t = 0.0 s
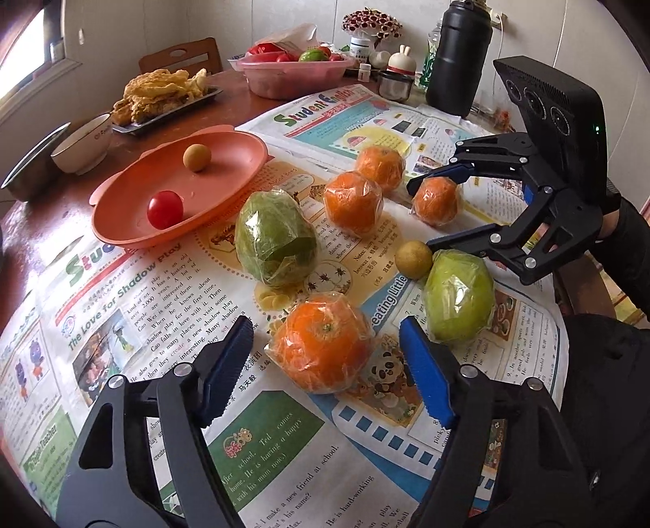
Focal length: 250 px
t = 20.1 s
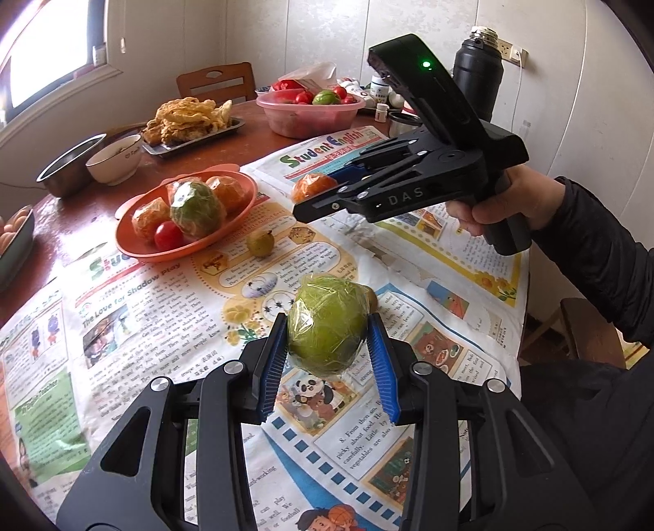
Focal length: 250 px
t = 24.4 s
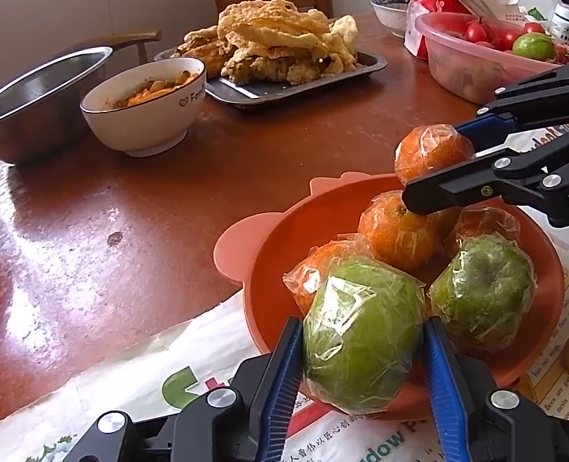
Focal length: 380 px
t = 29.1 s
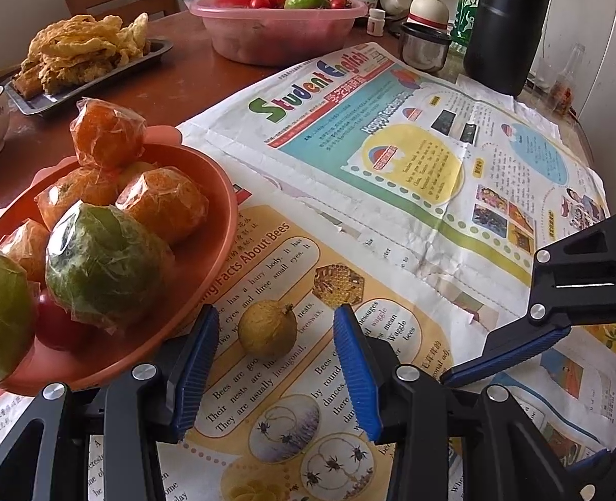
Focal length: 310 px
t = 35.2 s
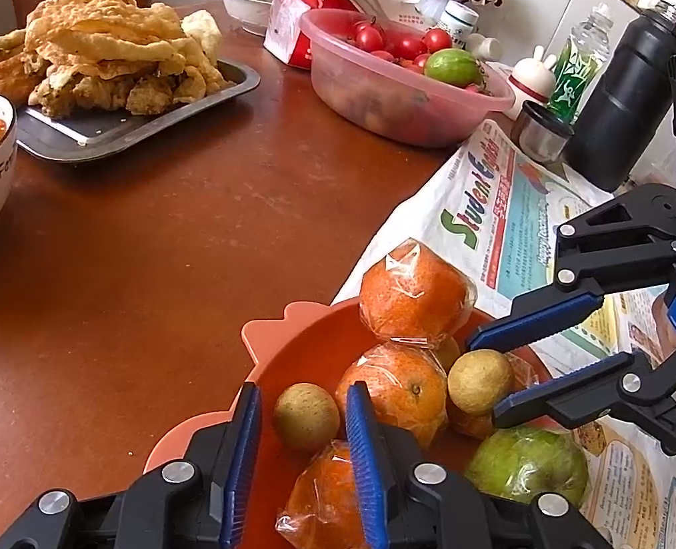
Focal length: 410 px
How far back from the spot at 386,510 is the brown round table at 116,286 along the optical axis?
How much farther the brown round table at 116,286 is than the spot at 386,510 from the camera: 9.8 centimetres.
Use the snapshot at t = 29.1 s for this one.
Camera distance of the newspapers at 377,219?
The newspapers at 377,219 lie at roughly 17.2 centimetres from the camera.
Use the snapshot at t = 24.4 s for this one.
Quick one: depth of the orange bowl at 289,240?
The camera's distance to the orange bowl at 289,240 comes out to 18.9 centimetres.
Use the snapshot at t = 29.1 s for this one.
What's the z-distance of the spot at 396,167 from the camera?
Looking through the camera, the spot at 396,167 is about 20.2 centimetres away.
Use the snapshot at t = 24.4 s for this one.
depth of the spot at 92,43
The depth of the spot at 92,43 is 89.4 centimetres.
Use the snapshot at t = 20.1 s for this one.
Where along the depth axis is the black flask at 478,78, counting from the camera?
In camera coordinates, the black flask at 478,78 has a depth of 30.8 centimetres.
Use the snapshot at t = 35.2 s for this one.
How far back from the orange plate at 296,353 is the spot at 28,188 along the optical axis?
From the camera, the spot at 28,188 is more distant than the orange plate at 296,353 by 4.5 centimetres.
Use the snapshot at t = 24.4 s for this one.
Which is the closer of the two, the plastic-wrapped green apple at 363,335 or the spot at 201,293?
Of the plastic-wrapped green apple at 363,335 and the spot at 201,293, the camera is closer to the plastic-wrapped green apple at 363,335.
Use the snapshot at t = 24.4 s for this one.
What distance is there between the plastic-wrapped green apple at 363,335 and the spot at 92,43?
A string stretched from the plastic-wrapped green apple at 363,335 to the spot at 92,43 would measure 114.7 centimetres.
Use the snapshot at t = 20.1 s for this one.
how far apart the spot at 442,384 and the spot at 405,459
The estimated distance from the spot at 405,459 to the spot at 442,384 is 8.7 centimetres.
